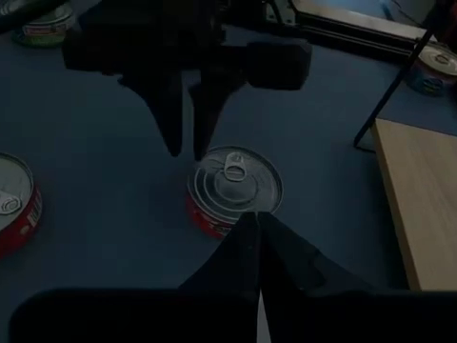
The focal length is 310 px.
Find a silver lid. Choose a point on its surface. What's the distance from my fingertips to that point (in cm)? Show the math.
Where the fingertips would meet: pixel (255, 226), depth: about 10.9 cm
Silver lid: pixel (235, 186), depth: about 27.2 cm
Forward = object depth - fingertip depth = 27.2 - 10.9 = 16.3 cm
Right of the fingertips: about -0.2 cm
Down from the fingertips: about -0.7 cm
Distance = sqrt(forward^2 + right^2 + down^2) = sqrt(16.3^2 + (-0.2)^2 + (-0.7)^2) = 16.3 cm
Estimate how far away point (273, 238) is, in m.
0.083
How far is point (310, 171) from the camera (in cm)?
34.3
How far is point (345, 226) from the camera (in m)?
0.305
